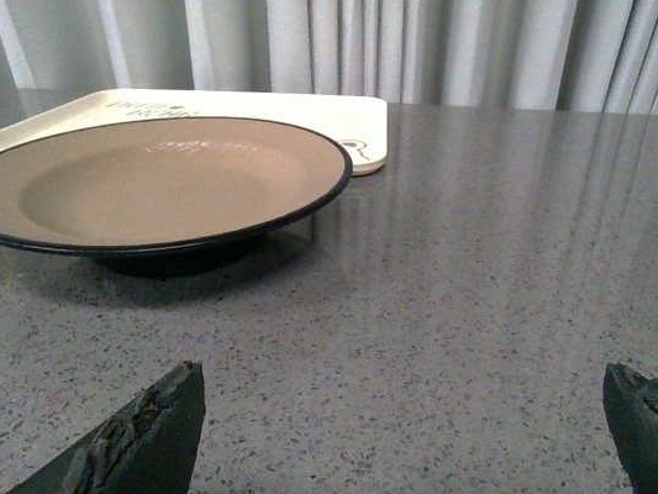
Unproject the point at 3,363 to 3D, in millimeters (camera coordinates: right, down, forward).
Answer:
(-141, 51, 217)

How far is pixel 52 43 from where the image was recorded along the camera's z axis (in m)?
0.745

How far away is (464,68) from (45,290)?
578mm

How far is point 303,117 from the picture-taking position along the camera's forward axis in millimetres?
592

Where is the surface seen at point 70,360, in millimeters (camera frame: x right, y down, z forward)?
(-113, 50, 218)

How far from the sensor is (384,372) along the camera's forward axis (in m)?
0.208

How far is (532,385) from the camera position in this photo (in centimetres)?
19.9

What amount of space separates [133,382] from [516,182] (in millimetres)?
342

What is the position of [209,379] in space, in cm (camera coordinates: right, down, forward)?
(-5.0, 5.6, 20.6)

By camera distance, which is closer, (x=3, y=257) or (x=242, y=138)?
(x=3, y=257)

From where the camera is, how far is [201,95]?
2.281 feet

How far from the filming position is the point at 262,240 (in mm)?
317

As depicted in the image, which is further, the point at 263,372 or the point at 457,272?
the point at 457,272

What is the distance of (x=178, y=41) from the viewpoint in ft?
2.355

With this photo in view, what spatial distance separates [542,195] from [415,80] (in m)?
0.341

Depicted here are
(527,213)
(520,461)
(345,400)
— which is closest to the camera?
(520,461)

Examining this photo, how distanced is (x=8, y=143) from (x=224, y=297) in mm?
360

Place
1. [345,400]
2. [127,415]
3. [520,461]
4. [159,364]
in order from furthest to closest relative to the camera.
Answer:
1. [159,364]
2. [345,400]
3. [520,461]
4. [127,415]

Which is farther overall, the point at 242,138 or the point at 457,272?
the point at 242,138

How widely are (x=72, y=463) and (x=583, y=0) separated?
732mm

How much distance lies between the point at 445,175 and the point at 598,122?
0.290 metres

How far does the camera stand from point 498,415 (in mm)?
186

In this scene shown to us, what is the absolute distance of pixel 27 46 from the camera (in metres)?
0.727
